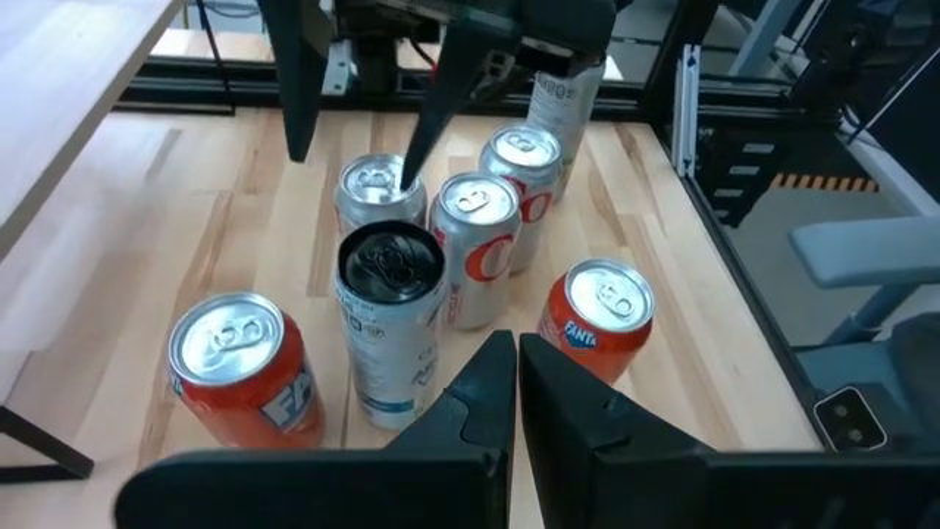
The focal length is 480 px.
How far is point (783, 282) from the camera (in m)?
1.670
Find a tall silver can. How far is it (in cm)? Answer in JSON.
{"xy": [475, 222], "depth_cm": 30.9}
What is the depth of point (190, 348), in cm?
23.3
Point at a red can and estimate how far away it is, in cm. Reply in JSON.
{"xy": [595, 324], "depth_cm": 27.0}
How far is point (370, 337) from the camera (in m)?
0.240
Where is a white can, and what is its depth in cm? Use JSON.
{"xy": [389, 271], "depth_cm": 23.4}
